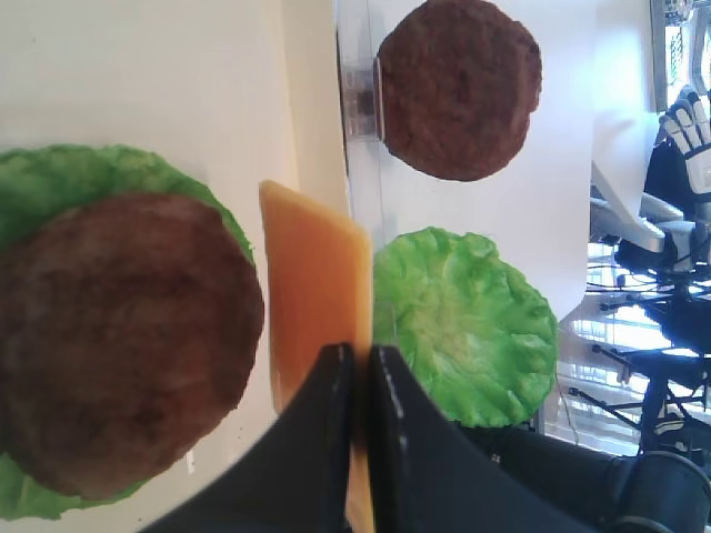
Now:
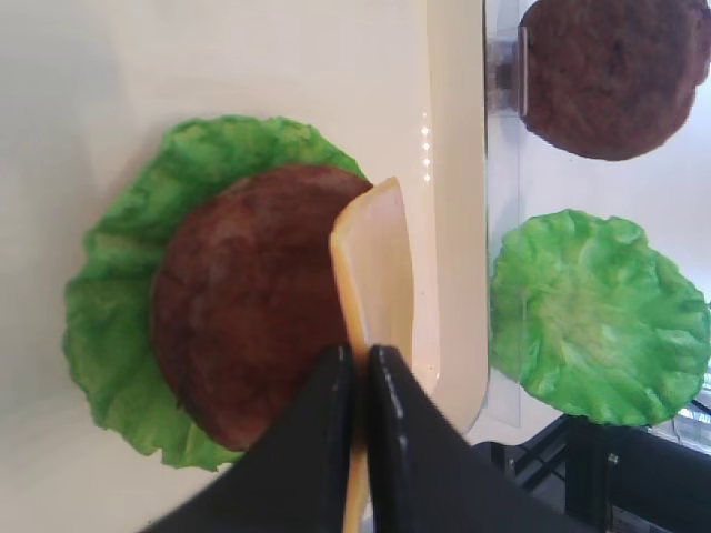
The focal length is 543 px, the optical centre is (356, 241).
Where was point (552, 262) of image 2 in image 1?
[420, 277]
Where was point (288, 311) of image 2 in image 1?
[126, 344]
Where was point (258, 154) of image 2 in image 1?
[94, 184]
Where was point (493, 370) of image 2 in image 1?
hidden
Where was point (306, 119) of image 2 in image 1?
[150, 146]
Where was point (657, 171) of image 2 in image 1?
[522, 187]
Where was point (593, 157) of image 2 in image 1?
[448, 178]
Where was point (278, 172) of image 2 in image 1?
[111, 201]
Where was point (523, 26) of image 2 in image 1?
[379, 56]
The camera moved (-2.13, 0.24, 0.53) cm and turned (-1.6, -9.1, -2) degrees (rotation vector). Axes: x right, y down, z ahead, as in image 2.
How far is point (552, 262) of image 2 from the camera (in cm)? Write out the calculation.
Match in image 1: (420, 277)
Lens distortion: small
Without the rotation = (420, 277) rotated by (1.6, 9.1, 2) degrees = (509, 266)
Disparity in x = 509 - 552 = -43 px
Pixels from centre = 509 - 356 = 153 px
Depth = (focal length × move right - pixels from centre × move ahead) / disparity = (543 × (-2.13) - 153 × 0.53) / (-43) = (-1156.59 - 81.09) / (-43) = -1237.68 / (-43) = 28.8 cm
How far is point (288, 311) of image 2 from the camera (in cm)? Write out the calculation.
Match in image 1: (126, 344)
Lens distortion: small
Without the rotation = (126, 344) rotated by (1.6, 9.1, 2) degrees = (220, 317)
Disparity in x = 220 - 288 = -68 px
Pixels from centre = 220 - 356 = -136 px
Depth = (focal length × move right - pixels from centre × move ahead) / disparity = (543 × (-2.13) - (-136) × 0.53) / (-68) = (-1156.59 - (-72.08)) / (-68) = -1084.51 / (-68) = 15.9 cm
